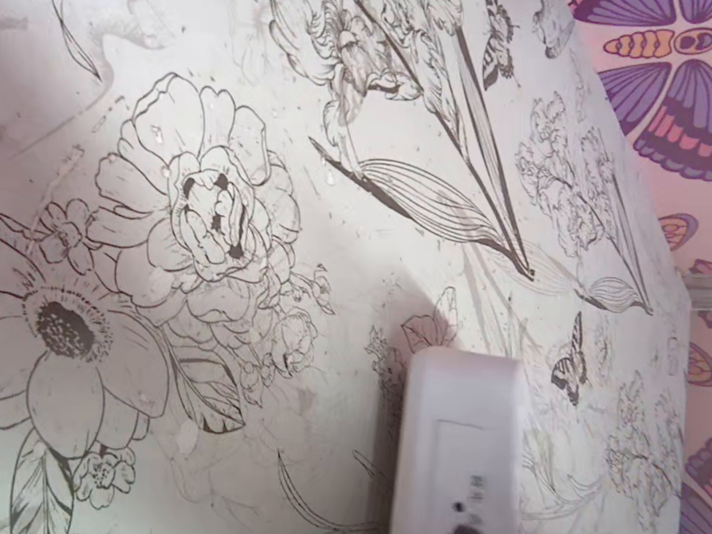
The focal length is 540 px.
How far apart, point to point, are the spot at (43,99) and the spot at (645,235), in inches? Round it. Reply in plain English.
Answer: The vector from the spot at (43,99) to the spot at (645,235) has a length of 29 in.
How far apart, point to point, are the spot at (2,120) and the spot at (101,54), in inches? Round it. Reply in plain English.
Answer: The vector from the spot at (2,120) to the spot at (101,54) has a length of 2 in.
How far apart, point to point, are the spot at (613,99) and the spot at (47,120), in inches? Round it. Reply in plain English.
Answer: The vector from the spot at (613,99) to the spot at (47,120) has a length of 28 in.
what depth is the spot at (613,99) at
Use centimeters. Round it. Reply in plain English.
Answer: The range from the camera to the spot at (613,99) is 74 cm.
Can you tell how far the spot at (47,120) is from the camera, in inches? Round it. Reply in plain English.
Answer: The distance from the camera to the spot at (47,120) is 6 in.
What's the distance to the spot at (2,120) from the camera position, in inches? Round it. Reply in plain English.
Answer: The estimated depth of the spot at (2,120) from the camera is 6 in.
